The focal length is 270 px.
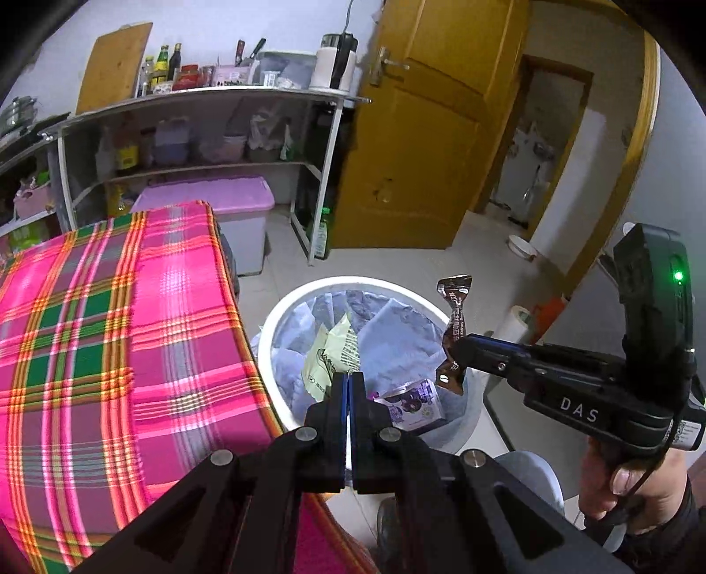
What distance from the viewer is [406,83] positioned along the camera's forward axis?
80.8cm

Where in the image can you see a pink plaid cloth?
(110, 335)

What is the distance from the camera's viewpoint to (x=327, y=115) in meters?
1.021

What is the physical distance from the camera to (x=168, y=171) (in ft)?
2.715

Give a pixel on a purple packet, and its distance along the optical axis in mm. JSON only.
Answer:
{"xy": [412, 404], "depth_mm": 285}

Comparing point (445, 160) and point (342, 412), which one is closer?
point (342, 412)

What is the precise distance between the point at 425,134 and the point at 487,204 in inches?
76.80

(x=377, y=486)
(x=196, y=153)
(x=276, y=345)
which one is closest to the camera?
(x=377, y=486)

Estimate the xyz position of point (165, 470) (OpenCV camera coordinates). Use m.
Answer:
(-0.118, 0.103, 0.120)

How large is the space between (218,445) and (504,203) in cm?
347.3

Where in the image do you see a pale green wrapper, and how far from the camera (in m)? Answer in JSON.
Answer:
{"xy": [328, 353], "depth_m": 0.149}

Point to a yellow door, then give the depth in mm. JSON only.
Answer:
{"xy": [433, 123], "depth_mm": 984}

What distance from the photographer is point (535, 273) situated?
181.6 centimetres

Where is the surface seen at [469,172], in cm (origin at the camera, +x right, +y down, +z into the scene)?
(66.3, -75.3, 126.1)

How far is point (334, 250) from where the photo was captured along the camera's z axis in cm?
130.9

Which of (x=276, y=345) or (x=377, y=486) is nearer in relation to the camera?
(x=377, y=486)

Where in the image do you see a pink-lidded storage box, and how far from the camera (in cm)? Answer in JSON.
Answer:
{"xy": [230, 207], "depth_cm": 77.6}

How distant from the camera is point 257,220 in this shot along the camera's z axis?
859 millimetres

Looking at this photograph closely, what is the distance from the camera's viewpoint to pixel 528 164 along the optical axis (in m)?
2.424

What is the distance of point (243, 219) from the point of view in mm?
831

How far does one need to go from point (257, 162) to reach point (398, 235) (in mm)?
801

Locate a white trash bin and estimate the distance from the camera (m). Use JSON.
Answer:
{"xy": [282, 309], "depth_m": 0.279}

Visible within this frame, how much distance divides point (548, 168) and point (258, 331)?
3.921 meters
